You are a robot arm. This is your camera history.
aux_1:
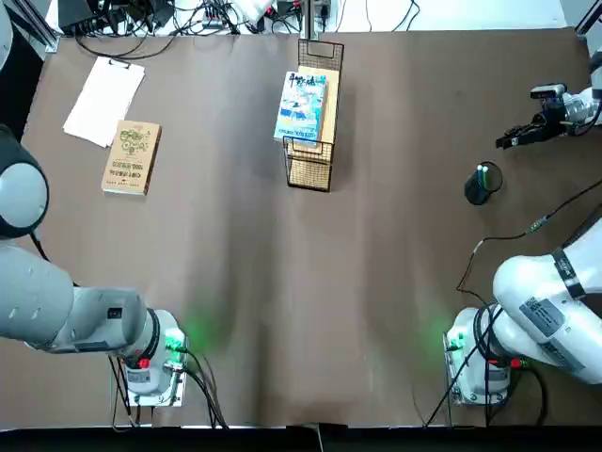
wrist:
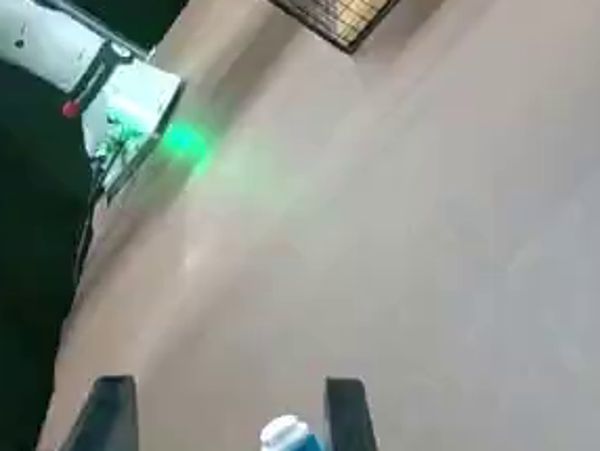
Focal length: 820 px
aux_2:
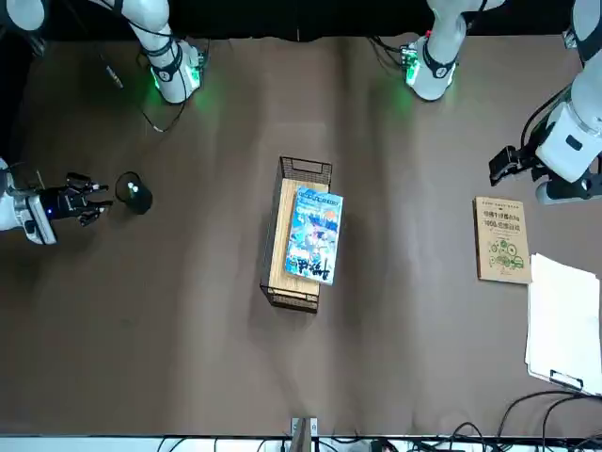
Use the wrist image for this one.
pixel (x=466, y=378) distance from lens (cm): 36
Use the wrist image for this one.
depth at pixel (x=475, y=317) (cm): 38
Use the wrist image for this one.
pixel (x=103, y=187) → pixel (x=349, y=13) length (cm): 70
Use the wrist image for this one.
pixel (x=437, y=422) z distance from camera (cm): 37
